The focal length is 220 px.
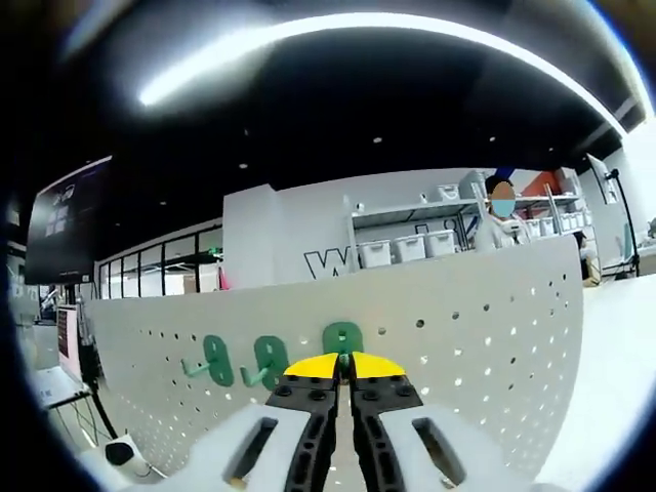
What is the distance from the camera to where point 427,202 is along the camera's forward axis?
7.141ft

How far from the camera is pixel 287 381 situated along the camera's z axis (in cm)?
7.1

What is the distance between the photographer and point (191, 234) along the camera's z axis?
11.441 ft

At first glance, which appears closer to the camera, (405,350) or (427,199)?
(405,350)

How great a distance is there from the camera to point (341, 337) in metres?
0.13

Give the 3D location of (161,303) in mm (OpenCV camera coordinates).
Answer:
(-173, 50, 152)

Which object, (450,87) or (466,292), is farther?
(450,87)

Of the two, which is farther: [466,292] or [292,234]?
[292,234]

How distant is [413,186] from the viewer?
2.75 metres

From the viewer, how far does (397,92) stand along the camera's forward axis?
1683 millimetres

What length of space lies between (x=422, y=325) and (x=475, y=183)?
272.5 cm

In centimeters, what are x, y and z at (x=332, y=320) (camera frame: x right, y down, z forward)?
(-0.5, 4.4, 13.5)

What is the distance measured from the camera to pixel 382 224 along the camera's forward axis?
259.6cm

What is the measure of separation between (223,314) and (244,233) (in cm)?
279.9

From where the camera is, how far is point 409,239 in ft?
6.88

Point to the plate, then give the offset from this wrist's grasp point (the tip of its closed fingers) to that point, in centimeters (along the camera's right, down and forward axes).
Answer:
(473, 339), offset (8.1, 0.6, -0.5)

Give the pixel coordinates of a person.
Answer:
(500, 210)

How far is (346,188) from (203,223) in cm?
273.5

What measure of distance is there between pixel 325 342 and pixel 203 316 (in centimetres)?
10.3
